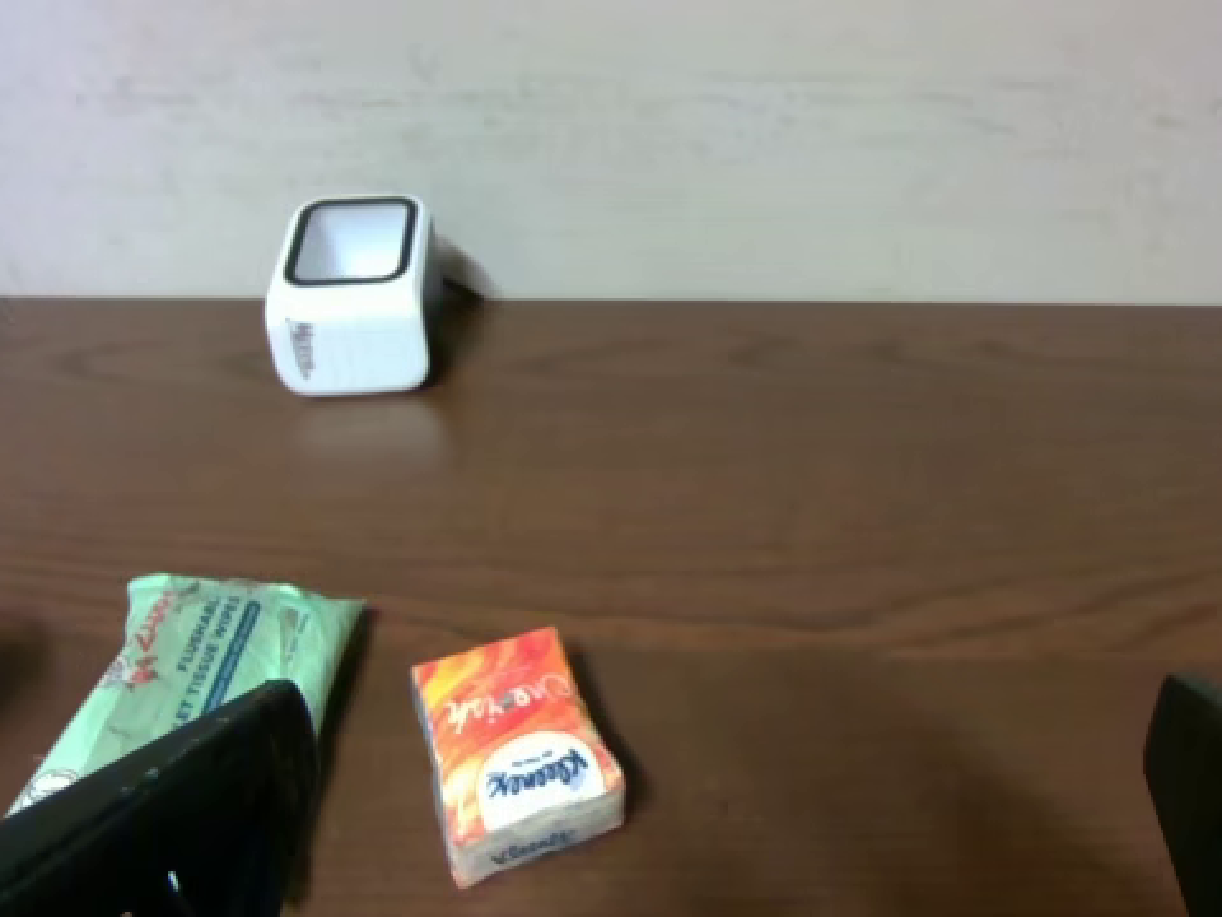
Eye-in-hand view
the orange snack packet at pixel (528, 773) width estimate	4.8 cm
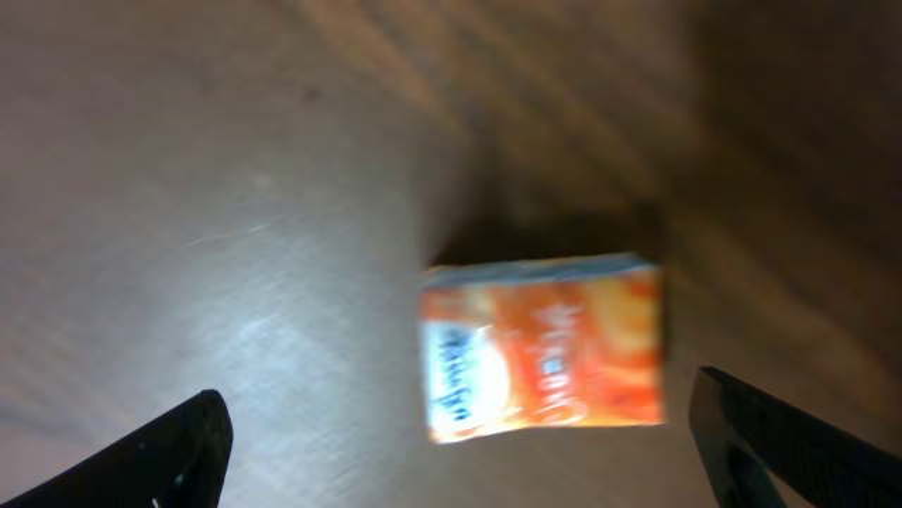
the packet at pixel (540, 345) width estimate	5.0 cm
